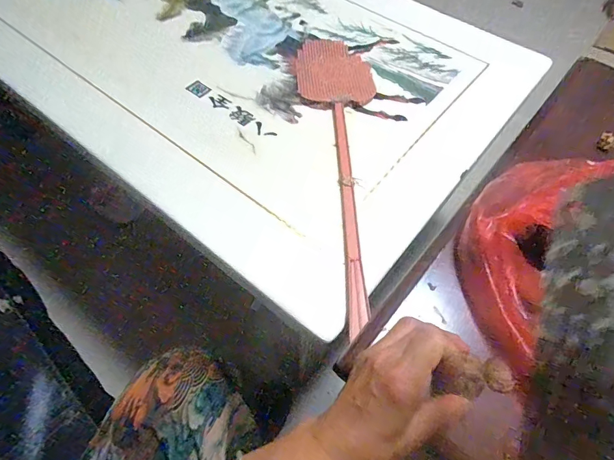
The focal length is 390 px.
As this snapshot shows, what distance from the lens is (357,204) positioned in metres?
0.493

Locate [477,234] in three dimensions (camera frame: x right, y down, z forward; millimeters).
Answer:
(156, 4, 361)

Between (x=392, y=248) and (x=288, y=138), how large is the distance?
22.4cm

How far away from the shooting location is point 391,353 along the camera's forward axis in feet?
0.922

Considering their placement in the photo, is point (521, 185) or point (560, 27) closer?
point (521, 185)

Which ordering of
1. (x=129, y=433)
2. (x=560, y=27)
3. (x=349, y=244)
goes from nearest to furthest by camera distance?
1. (x=129, y=433)
2. (x=349, y=244)
3. (x=560, y=27)

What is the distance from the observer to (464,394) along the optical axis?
0.297m

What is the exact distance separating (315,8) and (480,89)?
13.46 inches

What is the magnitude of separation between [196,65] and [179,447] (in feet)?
1.819

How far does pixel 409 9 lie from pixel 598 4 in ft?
4.124

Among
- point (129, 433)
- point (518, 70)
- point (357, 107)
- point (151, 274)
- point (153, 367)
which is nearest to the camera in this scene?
point (129, 433)

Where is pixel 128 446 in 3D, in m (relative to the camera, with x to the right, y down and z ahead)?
(-0.148, 0.180, 0.324)

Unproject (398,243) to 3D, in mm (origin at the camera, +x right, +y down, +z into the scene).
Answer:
(112, 17, 478)

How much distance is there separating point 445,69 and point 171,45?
18.24 inches

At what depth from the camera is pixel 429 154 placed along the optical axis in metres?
0.555

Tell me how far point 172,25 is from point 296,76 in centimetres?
26.6

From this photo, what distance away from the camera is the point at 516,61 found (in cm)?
66.3

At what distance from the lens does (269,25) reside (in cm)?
69.7

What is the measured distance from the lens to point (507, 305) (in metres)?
0.334

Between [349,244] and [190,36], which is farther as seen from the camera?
[190,36]

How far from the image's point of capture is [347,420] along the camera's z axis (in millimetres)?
269

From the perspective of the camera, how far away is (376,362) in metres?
0.281

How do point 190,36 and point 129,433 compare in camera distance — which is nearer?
point 129,433
